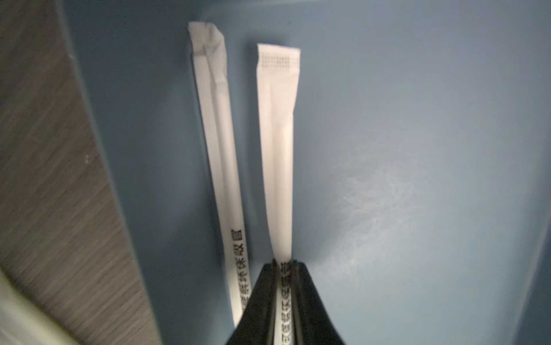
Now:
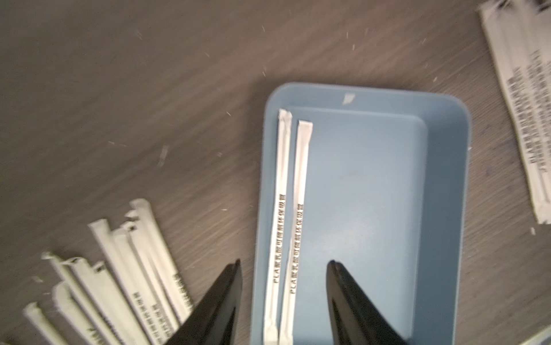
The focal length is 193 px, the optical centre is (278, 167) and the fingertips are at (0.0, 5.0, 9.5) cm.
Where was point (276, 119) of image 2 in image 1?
[189, 56]
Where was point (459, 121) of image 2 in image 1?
out of view
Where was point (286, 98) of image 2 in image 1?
out of view
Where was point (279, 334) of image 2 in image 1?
out of view
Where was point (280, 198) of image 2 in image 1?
[233, 237]
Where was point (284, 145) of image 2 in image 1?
[219, 122]
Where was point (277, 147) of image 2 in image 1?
[203, 129]
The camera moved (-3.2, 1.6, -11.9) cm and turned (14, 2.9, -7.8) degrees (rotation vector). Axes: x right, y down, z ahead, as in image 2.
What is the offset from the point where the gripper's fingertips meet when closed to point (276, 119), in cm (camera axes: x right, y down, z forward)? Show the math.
Same point in image 1: (189, 56)
Lens distortion: small
With the camera's turn undone = (189, 56) rotated by (-14, -2.9, 7.8) degrees = (199, 100)
Shift in x = 199 - 276 = -77 px
Pixels from centre = 199 - 278 = -79 px
Depth = (focal length × move right - pixels from centre × move ahead) / shift = (193 × (-3.2) - (-79) × (-11.9)) / (-77) = (-617.6 - 940.1) / (-77) = -1557.7 / (-77) = 20.2 cm
Right of the camera ≈ -0.2 cm
Down from the camera ≈ -4.7 cm
Offset = (right, down, depth) - fingertips = (-0.2, -4.7, 20.2) - (0.0, 5.0, 9.5) = (-0.2, -9.7, 10.7) cm
If I closed now, would that point be between the fingertips? no
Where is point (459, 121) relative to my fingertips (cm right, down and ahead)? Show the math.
Same point in image 1: out of view, so can't triangulate
Depth by eye ≈ 17.5 cm
Right of the camera ≈ 16.4 cm
Down from the camera ≈ -3.9 cm
Offset = (right, down, depth) - fingertips = (16.4, -3.9, 17.5) - (0.0, 5.0, 9.5) = (16.4, -8.9, 8.0) cm
If I closed now, would that point be between the fingertips? no
